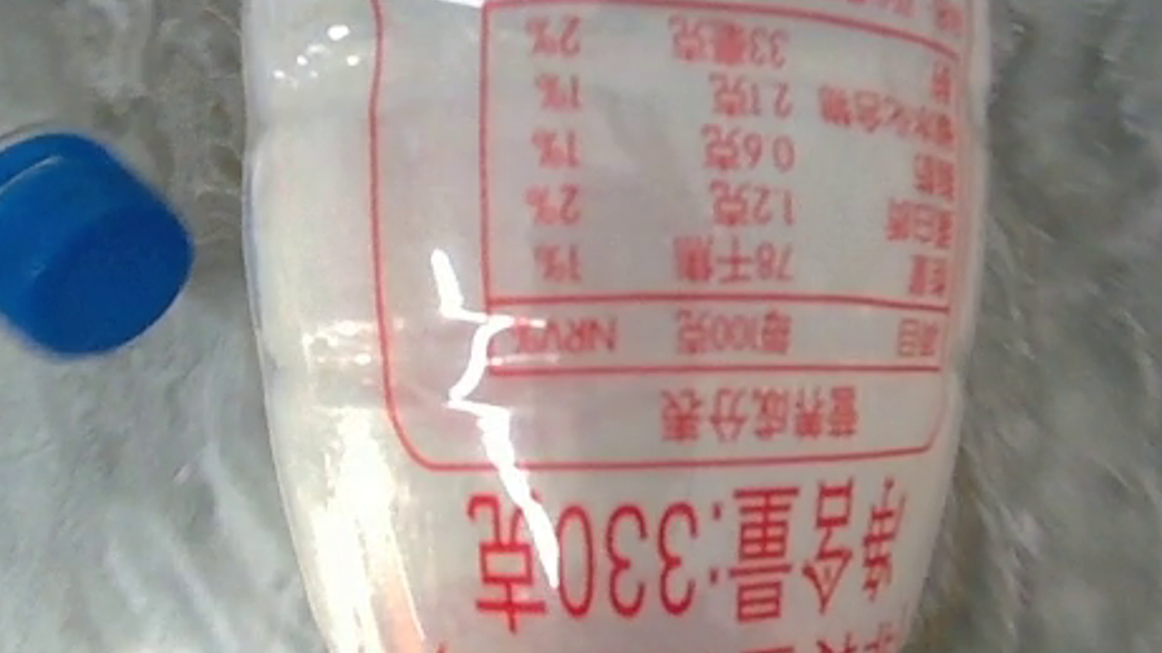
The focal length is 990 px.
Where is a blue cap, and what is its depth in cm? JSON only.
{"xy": [64, 243], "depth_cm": 13.8}
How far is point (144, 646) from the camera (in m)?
0.172
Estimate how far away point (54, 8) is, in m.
0.196
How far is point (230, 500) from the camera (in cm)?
17.4
